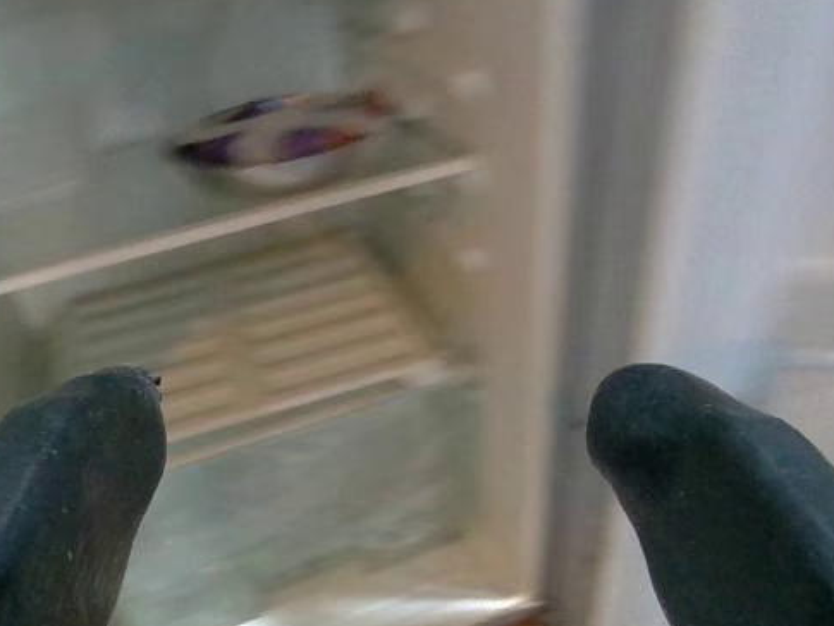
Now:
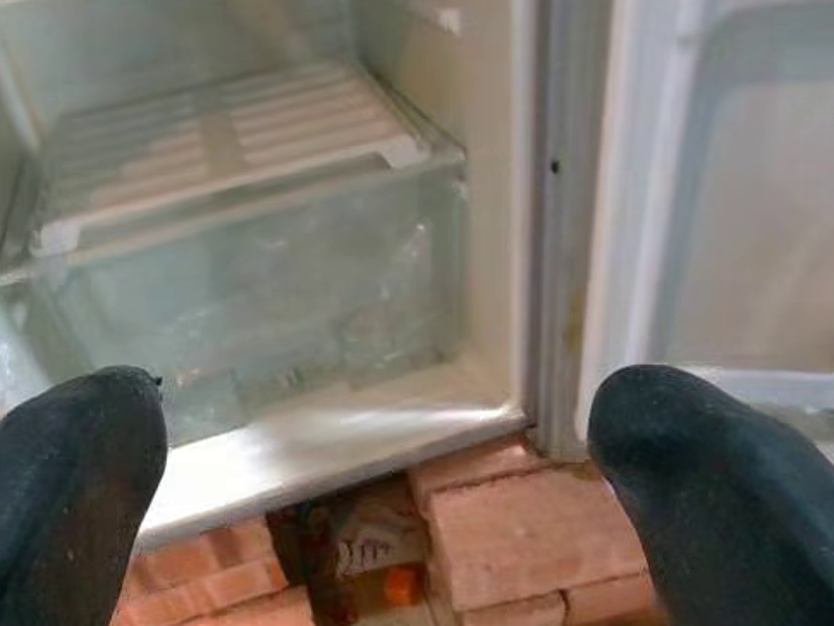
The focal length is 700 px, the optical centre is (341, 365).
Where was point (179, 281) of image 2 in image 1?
[199, 497]
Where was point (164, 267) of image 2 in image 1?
[184, 487]
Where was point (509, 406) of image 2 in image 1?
[523, 597]
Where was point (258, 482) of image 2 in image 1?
out of view
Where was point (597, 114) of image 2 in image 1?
hidden
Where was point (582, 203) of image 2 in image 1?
hidden
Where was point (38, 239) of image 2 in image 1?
hidden
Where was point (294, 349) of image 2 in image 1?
[309, 543]
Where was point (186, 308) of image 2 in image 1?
[204, 519]
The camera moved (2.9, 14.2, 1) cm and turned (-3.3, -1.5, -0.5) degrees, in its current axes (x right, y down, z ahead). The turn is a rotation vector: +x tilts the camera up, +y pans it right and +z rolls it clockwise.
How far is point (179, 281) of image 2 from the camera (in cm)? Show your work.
Same point in image 1: (199, 497)
Lens distortion: small
Without the rotation = (199, 497) rotated by (3.3, 1.5, 0.5) degrees = (218, 454)
Parallax in y = 454 - 281 = 173 px
Pixels from centre = 454 - 365 = 89 px
Depth = (focal length * move down - pixels from centre * move ahead) / parallax = (700 * 14.2 - 89 * 1) / 173 = (9940 - 89) / 173 = 9851 / 173 = 56.9 cm
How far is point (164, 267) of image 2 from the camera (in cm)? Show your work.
Same point in image 1: (184, 487)
Lens distortion: small
Without the rotation = (184, 487) rotated by (3.3, 1.5, 0.5) degrees = (203, 444)
Parallax in y = 444 - 267 = 177 px
Pixels from centre = 444 - 365 = 79 px
Depth = (focal length * move down - pixels from centre * move ahead) / parallax = (700 * 14.2 - 79 * 1) / 177 = (9940 - 79) / 177 = 9861 / 177 = 55.7 cm
